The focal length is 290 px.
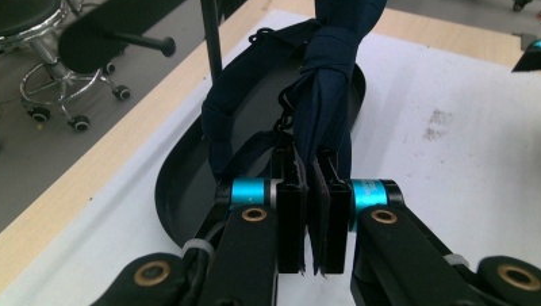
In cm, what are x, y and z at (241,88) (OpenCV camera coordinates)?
(-1.4, -3.2, 14.5)

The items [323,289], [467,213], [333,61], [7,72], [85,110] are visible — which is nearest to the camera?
[333,61]

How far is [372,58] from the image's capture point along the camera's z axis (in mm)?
403

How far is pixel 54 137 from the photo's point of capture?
1179mm

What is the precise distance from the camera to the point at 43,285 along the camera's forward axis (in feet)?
0.830

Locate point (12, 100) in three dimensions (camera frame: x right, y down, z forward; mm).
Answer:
(-1149, -232, 1312)

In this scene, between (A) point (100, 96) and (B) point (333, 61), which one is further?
(A) point (100, 96)

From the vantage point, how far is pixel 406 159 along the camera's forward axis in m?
0.308

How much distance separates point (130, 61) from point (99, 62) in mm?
1482

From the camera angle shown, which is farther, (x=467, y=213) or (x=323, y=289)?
(x=467, y=213)

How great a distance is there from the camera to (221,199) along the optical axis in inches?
3.33

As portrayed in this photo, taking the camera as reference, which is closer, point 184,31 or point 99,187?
point 99,187

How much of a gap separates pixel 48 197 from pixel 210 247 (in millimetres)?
345

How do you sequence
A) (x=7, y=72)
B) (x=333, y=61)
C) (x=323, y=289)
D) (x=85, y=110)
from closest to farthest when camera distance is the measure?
(x=333, y=61) < (x=323, y=289) < (x=85, y=110) < (x=7, y=72)

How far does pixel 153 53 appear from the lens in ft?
4.818

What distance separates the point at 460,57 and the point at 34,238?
55.2 centimetres

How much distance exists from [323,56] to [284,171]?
4.6cm

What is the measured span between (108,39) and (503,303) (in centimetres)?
17.4

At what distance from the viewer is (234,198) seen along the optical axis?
0.273 feet

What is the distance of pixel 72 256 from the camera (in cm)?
26.5

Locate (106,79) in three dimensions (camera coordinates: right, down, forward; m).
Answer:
(-0.707, -0.317, 1.266)

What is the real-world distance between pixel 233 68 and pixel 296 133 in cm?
4.6

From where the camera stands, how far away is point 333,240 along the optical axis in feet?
0.268
